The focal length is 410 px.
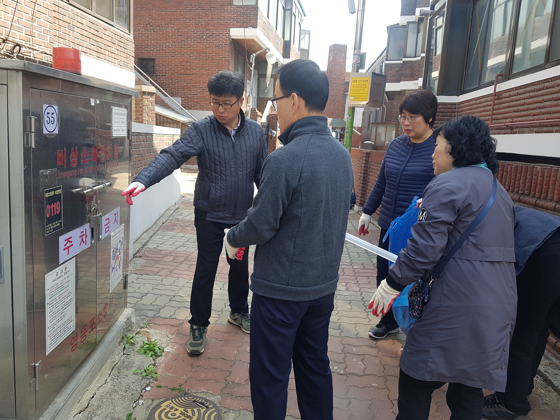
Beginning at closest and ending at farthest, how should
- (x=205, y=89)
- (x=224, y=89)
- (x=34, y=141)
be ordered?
(x=34, y=141) < (x=224, y=89) < (x=205, y=89)

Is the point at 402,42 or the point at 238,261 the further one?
the point at 402,42

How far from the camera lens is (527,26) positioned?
518 centimetres

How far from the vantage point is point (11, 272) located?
1.88 metres

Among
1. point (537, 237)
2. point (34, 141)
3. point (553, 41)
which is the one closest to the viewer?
point (34, 141)

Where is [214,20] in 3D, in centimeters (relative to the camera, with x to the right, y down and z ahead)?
(-266, -773, 1681)

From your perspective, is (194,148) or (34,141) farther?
(194,148)

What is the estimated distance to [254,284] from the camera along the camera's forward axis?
1979 mm

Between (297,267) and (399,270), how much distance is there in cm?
51

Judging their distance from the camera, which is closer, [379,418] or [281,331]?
[281,331]

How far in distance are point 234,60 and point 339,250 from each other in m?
17.3

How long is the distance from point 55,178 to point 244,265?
1.82 metres

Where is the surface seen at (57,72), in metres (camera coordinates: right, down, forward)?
(-1.05, -0.65, 1.95)

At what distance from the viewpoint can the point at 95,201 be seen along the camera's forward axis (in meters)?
2.53

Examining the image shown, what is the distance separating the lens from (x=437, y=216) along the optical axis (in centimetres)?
188

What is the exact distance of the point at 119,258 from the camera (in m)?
3.08

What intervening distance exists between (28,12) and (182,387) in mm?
4917

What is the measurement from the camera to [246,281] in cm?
362

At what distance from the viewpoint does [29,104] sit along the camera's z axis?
1.80 meters

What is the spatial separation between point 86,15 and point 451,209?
6.62m

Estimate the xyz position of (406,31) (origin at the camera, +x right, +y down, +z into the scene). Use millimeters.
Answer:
(6257, -8810, 20359)

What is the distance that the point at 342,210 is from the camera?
1993 millimetres

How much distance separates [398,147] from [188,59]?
625 inches
